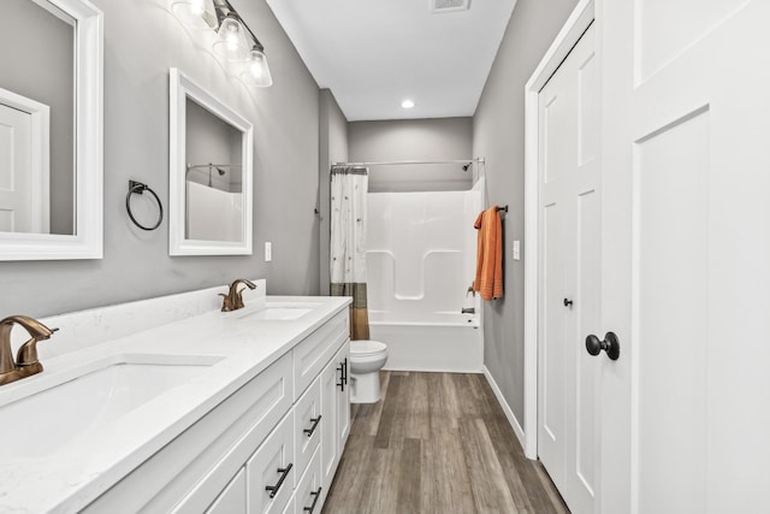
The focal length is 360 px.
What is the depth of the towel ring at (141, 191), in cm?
113.1
